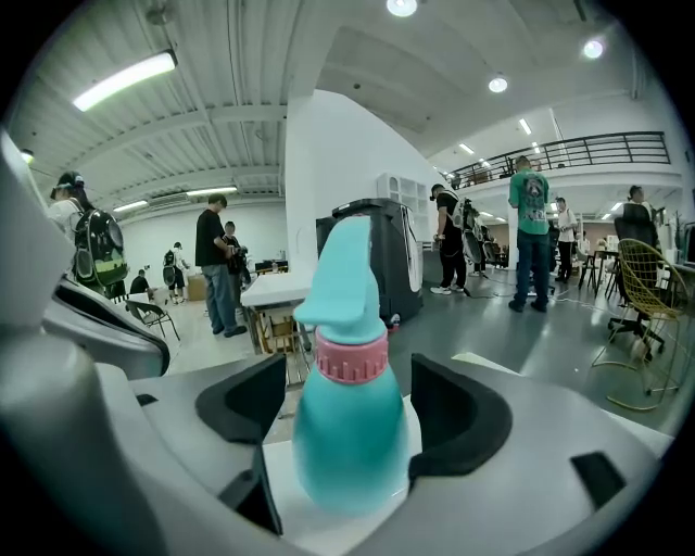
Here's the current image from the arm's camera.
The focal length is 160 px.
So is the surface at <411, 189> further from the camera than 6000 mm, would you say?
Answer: no
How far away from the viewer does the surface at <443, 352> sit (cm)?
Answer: around 89.0 cm
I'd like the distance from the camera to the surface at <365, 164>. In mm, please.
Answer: around 2339 mm
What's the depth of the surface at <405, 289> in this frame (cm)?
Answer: around 128.6 cm
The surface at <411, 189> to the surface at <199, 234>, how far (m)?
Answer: around 3.130 m
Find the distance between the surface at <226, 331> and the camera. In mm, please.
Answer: around 1754 mm
